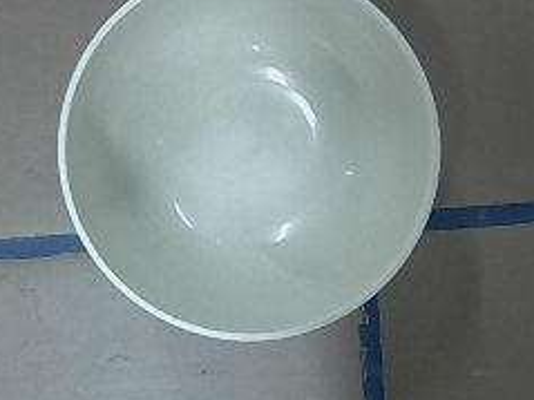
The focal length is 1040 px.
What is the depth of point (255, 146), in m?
0.48
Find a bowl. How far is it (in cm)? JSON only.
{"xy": [249, 135], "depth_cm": 47.6}
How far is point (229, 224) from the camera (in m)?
0.48
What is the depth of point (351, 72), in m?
0.45
